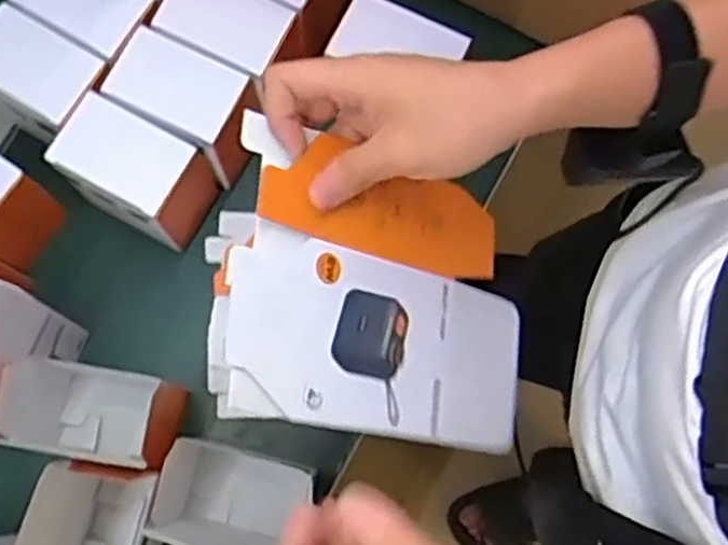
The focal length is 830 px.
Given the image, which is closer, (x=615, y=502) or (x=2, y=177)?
(x=615, y=502)

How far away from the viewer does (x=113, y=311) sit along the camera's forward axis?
28.68 inches

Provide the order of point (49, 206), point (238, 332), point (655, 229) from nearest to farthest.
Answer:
1. point (238, 332)
2. point (655, 229)
3. point (49, 206)

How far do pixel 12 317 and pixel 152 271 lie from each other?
7.35 inches

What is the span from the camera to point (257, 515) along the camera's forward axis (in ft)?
2.200

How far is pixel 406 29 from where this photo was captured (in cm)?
65.9

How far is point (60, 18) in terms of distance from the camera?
0.636 m

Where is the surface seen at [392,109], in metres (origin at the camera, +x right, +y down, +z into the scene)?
(0.014, -0.081, 0.415)

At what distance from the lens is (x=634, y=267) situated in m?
0.557

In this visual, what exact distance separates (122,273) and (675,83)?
0.494 meters

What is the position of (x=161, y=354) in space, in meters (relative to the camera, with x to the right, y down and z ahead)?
(-0.181, 0.074, 0.740)

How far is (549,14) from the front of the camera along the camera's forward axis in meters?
0.704

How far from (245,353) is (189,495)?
1.000 ft

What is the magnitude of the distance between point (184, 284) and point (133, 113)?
18.0 cm

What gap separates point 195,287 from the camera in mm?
750

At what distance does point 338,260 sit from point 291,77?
9.9 cm

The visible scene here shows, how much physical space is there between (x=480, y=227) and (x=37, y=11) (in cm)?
38.4

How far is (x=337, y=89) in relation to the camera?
418 mm

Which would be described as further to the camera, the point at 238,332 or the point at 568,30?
the point at 568,30

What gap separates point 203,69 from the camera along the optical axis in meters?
0.639

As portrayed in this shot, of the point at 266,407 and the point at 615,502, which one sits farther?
the point at 615,502

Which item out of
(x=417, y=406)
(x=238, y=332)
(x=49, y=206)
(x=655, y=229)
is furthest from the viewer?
(x=49, y=206)

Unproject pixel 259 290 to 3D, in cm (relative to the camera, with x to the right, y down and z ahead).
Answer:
(-5.3, 0.9, 42.0)
